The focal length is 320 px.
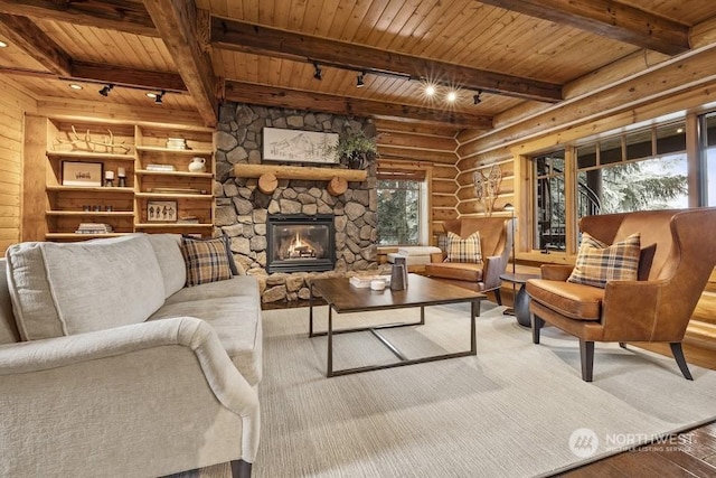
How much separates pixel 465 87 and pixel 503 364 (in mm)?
3076

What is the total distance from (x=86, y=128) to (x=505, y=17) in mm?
5235

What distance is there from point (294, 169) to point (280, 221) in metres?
0.76

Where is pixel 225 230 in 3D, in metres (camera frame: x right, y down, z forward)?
(-1.80, -0.12, 4.39)

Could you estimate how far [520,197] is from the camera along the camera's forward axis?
474cm

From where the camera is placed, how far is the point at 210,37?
2738 mm

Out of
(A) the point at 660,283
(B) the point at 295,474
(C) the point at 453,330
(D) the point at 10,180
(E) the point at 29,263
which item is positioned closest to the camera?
(E) the point at 29,263

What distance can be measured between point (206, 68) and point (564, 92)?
4.14 m

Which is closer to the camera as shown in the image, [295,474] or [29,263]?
[29,263]

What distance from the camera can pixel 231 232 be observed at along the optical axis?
14.4 ft

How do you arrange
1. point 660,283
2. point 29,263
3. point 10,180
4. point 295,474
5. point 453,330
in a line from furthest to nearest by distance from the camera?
1. point 10,180
2. point 453,330
3. point 660,283
4. point 295,474
5. point 29,263

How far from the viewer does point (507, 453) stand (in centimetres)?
137

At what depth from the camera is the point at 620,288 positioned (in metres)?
1.95

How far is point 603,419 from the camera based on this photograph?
63.2 inches

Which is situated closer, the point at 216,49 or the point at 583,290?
the point at 583,290

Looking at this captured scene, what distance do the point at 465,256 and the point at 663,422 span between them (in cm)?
254

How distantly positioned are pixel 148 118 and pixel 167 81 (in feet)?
3.67

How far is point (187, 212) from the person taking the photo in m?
4.76

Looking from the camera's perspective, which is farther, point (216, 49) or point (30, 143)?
point (30, 143)

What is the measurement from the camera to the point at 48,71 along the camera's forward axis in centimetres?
344

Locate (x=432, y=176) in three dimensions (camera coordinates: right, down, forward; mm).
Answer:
(1354, -1140, 5863)

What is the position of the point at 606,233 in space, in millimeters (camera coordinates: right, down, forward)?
(2058, -46, 2664)

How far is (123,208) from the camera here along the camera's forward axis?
455 centimetres
